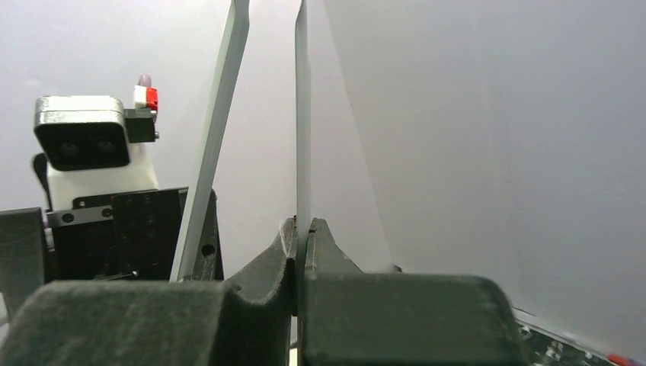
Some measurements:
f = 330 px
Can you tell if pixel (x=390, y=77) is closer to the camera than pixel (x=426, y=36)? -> No.
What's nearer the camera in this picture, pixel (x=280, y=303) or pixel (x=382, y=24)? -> Pixel (x=280, y=303).
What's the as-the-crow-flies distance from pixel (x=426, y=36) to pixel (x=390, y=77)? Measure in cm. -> Approximately 13.6 centimetres.
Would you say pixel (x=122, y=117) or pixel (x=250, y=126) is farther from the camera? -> Pixel (x=250, y=126).
